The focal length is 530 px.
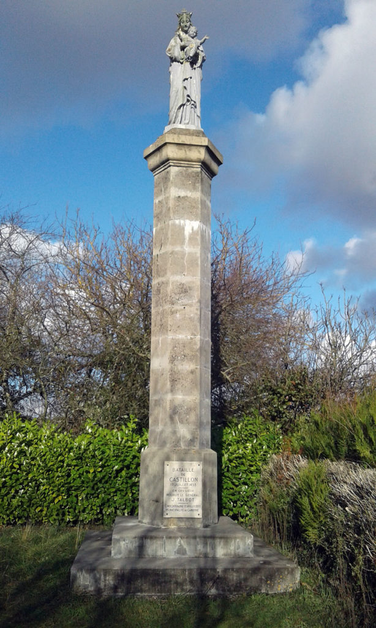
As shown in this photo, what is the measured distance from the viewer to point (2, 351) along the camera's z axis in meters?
11.3

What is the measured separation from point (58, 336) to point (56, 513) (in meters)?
4.77

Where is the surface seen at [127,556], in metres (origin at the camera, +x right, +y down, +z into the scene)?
(-0.67, 2.66, 5.78)

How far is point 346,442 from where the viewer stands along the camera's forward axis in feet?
22.2

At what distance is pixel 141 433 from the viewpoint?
11.1 meters

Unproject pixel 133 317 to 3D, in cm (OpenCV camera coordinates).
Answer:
(-118, 7, 1136)

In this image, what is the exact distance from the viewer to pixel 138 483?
8.14m

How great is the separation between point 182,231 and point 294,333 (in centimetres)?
697

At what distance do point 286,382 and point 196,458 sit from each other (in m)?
4.83

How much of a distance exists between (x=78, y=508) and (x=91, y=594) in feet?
9.14

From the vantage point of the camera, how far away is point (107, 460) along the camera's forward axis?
8.13 m

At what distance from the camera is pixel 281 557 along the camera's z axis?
19.7 feet

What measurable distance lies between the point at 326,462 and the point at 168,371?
223 cm

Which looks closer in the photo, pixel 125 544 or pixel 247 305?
pixel 125 544

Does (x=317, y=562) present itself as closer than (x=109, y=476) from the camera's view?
Yes

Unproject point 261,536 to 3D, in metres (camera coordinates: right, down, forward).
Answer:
(1.04, 3.17, 7.50)

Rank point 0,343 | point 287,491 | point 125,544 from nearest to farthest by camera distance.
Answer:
point 125,544
point 287,491
point 0,343

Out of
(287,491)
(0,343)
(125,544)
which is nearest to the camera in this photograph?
(125,544)

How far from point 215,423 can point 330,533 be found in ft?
18.7

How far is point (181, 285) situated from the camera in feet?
22.5

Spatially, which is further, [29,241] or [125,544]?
[29,241]

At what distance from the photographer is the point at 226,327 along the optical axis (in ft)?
40.1

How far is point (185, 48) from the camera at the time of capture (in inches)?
302
